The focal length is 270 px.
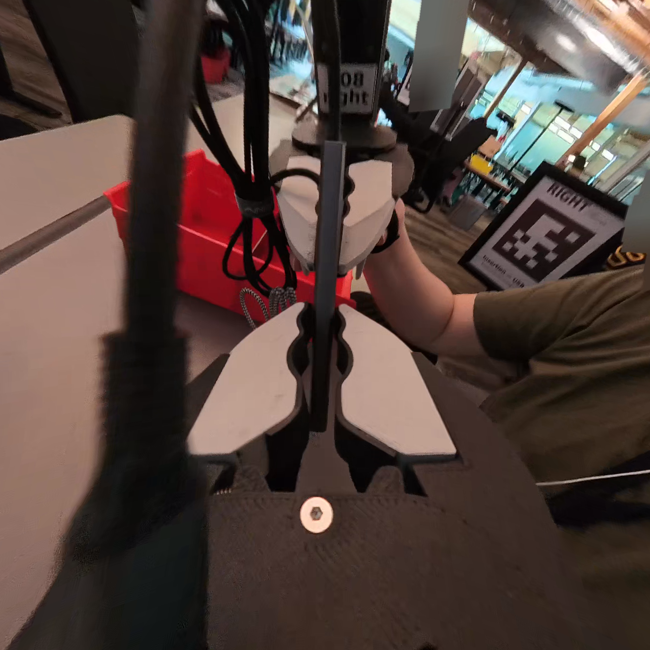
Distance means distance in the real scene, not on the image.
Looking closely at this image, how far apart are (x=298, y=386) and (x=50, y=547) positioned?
233 mm

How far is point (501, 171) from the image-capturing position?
4.758m

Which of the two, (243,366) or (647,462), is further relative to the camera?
(647,462)

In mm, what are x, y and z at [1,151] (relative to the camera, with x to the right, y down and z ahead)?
(-461, -248, 389)

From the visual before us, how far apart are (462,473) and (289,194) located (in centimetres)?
14.4

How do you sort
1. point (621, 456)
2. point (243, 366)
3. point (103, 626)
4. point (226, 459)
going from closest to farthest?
point (103, 626)
point (226, 459)
point (243, 366)
point (621, 456)

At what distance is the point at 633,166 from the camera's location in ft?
15.344

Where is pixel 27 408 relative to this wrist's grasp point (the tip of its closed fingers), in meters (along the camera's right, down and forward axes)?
(-0.238, 0.076, 0.075)

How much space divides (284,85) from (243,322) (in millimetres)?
2154

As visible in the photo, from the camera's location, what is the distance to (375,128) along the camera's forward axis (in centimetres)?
19.5

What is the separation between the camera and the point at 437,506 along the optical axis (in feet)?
0.168

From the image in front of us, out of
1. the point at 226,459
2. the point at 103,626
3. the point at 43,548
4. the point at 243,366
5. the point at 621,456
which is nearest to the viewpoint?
the point at 103,626

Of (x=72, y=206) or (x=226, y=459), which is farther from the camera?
(x=72, y=206)

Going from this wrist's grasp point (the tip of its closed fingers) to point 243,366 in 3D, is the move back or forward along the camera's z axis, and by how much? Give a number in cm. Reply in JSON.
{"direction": "back", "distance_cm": 5.5}

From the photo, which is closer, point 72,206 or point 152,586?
point 152,586

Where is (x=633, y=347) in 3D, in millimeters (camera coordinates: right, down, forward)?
(310, 22, 275)

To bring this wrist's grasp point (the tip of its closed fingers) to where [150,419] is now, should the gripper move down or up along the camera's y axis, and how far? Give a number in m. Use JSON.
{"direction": "down", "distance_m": 0.026}

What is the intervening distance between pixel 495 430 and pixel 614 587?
30.8 centimetres

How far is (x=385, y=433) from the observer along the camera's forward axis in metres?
0.068

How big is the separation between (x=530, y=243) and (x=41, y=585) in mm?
967

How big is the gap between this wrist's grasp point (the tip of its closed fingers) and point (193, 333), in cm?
23.8

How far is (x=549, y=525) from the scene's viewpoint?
52 millimetres

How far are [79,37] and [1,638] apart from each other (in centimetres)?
102.3

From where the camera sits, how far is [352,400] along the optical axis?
0.077m

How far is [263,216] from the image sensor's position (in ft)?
0.547

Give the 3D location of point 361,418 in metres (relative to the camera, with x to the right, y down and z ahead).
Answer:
(0.010, 0.025, 0.072)

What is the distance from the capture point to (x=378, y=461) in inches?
2.62
